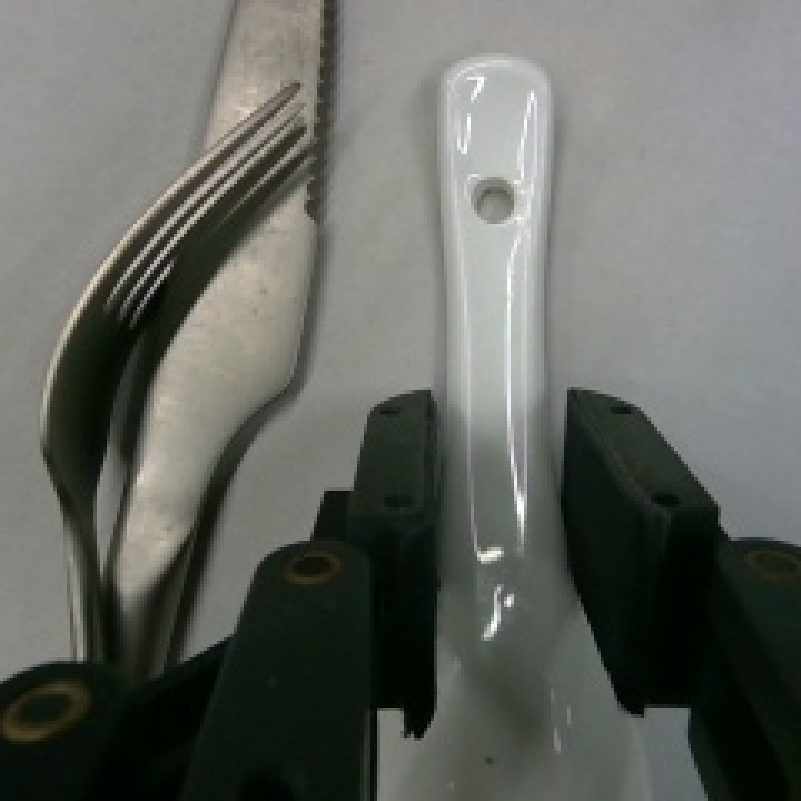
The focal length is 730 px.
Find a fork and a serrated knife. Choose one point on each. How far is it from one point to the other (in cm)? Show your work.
Fork: pixel (255, 158), depth: about 10.8 cm
Serrated knife: pixel (231, 345), depth: about 10.8 cm
Offset in the image plane: about 2.8 cm
Depth offset = 10.8 - 10.8 = 0.0 cm
Total distance = sqrt(offset in the image plane^2 + depth offset^2) = sqrt(2.8^2 + 0.0^2) = 2.8 cm
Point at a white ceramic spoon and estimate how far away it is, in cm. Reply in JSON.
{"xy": [532, 739], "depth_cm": 9.3}
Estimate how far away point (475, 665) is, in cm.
9.3
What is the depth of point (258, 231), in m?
0.11
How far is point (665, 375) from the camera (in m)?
0.12
